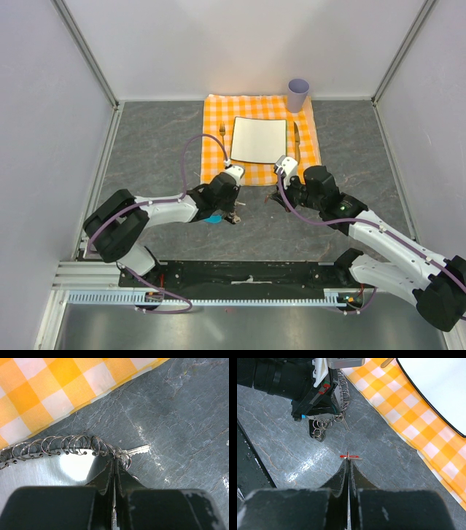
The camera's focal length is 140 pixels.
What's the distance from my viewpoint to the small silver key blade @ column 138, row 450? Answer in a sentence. It's roughly 16.4 cm from the lens.
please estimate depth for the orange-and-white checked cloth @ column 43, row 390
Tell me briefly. Depth: 14.1 cm.
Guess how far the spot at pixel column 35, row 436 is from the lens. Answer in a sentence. That's 15.3 cm.
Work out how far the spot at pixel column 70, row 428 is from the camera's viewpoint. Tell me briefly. 15.5 cm.
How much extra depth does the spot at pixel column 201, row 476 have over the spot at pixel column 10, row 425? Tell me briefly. 3.4 cm more distance.
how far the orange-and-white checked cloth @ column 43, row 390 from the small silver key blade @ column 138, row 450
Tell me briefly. Looks like 11.9 cm.
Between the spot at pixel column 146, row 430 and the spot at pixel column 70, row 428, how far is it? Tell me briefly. About 8.6 cm.
